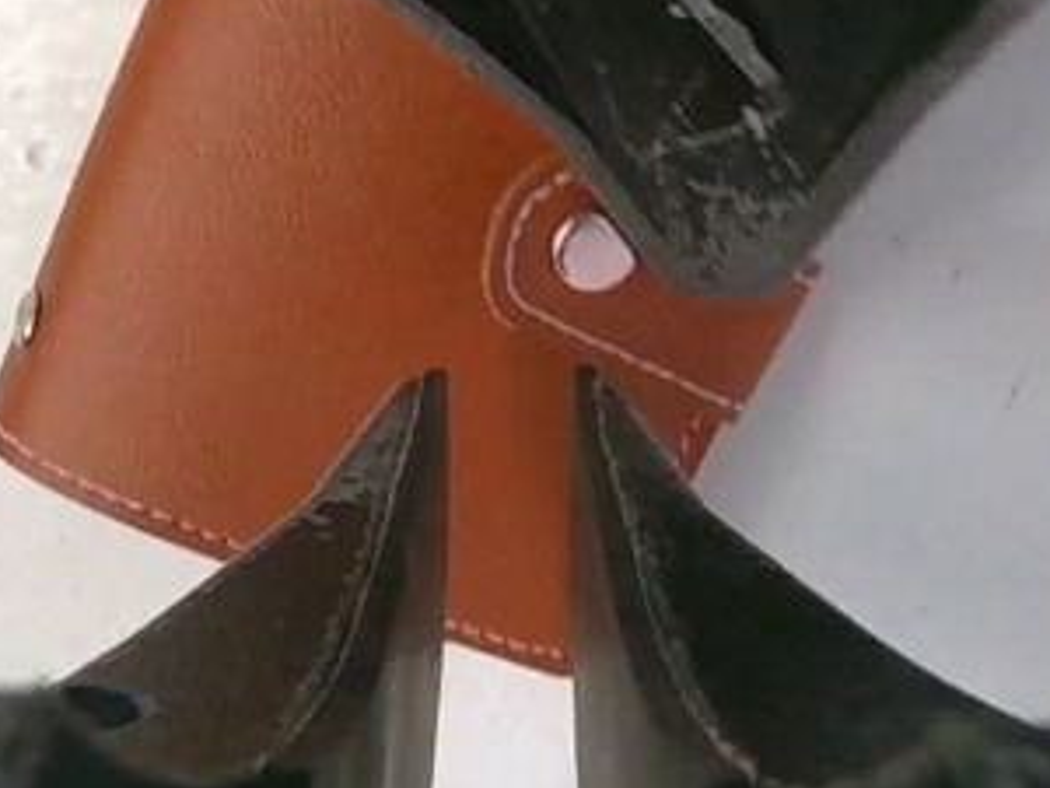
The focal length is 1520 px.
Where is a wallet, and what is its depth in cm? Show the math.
Location: (337, 232)
Edge pixels: (88, 147), (701, 454)
Span in pixels = sqrt((701 - 88)^2 + (454 - 147)^2) = 686 px
True span ≈ 7.7 cm
Distance = focal length * true span / span in pixels = 1520 * 7.7 / 686 = 17.1 cm
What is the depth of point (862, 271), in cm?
18.9
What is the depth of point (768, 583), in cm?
9.5
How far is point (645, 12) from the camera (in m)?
0.127
